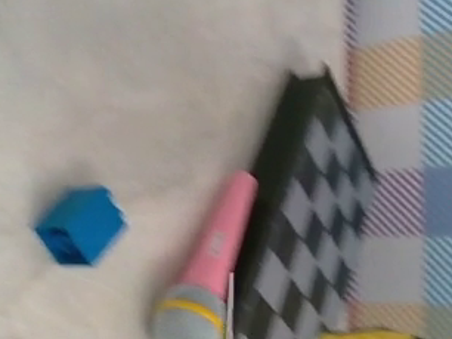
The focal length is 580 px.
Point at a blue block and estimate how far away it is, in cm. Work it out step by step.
Position in the image: (79, 225)
Opposite edges: (51, 256), (111, 196)
Apparent span = √((111 - 51)² + (256 - 196)²) = 85 px
Physical span ≈ 5.2 cm
Distance = focal length × physical span / apparent span = 580 × 5.2 / 85 = 35.5 cm
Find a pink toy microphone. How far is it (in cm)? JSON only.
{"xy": [206, 277], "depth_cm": 43.0}
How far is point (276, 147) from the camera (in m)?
0.546
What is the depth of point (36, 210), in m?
0.345
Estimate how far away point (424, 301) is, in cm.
74.5
